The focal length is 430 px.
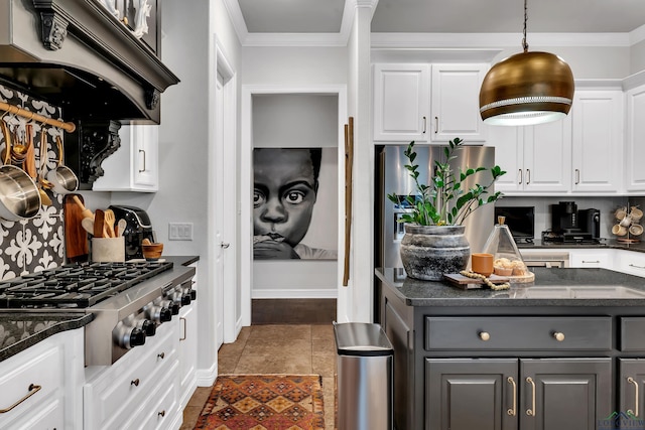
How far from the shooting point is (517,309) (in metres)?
1.63

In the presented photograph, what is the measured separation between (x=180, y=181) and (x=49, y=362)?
1772mm

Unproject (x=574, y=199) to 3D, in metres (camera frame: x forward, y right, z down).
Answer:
(4.41, 2.59, -0.16)

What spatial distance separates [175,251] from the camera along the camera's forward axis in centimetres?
285

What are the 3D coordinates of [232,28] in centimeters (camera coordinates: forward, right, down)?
(373, -78, -162)

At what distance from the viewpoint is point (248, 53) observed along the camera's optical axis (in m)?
4.25

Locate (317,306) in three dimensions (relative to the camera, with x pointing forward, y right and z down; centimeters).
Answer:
(518, -5, 111)

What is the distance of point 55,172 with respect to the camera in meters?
2.05

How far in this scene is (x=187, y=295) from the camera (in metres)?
2.19

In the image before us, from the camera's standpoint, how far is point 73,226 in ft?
7.38

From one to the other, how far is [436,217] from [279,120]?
3916 millimetres

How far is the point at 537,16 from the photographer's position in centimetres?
387

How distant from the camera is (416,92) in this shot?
371 centimetres

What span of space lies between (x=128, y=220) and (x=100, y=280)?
2.86 feet

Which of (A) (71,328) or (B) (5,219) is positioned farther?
(B) (5,219)

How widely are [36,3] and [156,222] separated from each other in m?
1.77

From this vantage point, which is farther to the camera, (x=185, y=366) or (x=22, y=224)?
(x=185, y=366)

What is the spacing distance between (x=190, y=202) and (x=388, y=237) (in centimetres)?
156

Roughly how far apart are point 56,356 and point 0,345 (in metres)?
0.23

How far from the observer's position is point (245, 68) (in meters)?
4.25

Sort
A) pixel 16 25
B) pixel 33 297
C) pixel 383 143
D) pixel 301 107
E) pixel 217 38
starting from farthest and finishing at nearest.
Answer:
pixel 301 107
pixel 383 143
pixel 217 38
pixel 33 297
pixel 16 25

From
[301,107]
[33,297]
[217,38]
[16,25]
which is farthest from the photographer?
[301,107]

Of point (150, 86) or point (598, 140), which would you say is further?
point (598, 140)
